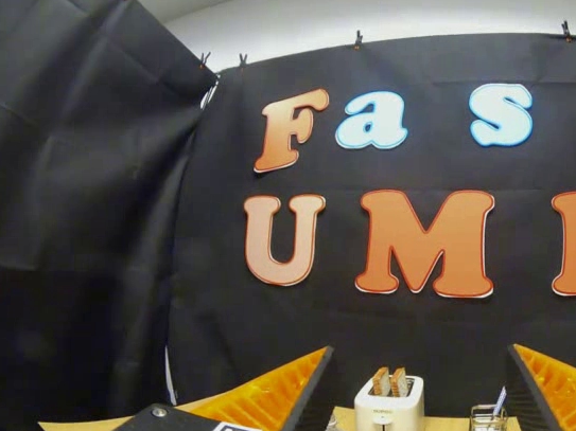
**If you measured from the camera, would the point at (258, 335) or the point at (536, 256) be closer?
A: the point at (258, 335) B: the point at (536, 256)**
B: the point at (536, 256)

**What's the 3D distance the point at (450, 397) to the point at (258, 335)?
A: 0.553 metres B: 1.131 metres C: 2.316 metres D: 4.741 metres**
A: 0.553 metres

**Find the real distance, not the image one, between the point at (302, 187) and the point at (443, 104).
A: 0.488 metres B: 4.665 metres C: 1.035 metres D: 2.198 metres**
A: 0.488 metres

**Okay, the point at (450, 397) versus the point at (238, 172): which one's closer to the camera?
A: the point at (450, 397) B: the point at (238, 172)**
A: the point at (450, 397)

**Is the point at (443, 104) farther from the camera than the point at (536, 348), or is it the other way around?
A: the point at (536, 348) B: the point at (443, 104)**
B: the point at (443, 104)

